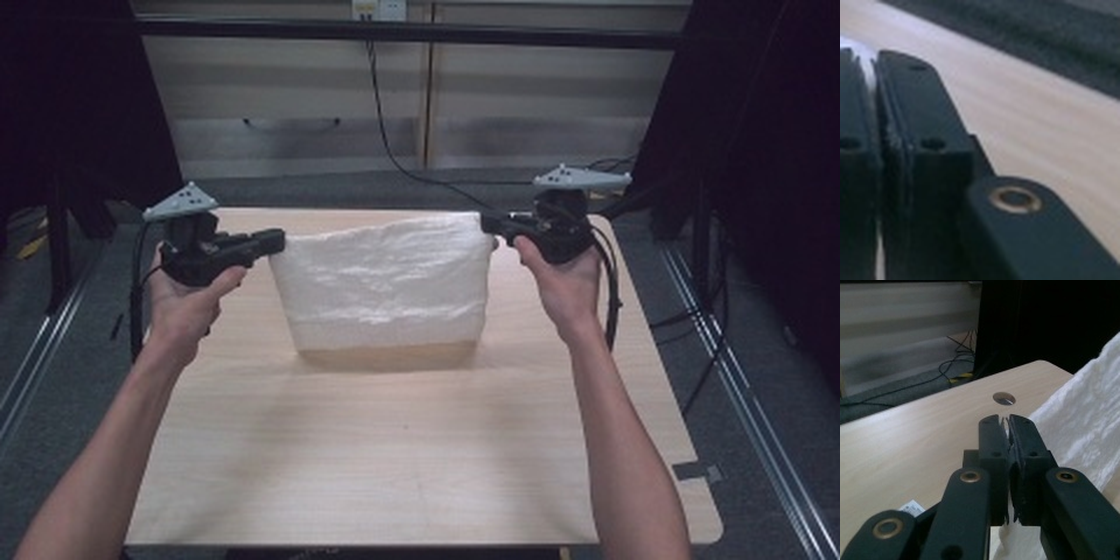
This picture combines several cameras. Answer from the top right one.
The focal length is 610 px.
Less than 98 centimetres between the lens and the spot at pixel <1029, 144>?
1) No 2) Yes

2) Yes

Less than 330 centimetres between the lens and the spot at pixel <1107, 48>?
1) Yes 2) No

1) Yes

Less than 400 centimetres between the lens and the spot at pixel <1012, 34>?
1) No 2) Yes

2) Yes

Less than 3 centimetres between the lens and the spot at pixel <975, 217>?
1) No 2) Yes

1) No

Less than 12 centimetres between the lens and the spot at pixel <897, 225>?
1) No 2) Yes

2) Yes

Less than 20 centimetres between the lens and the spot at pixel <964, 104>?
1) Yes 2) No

2) No

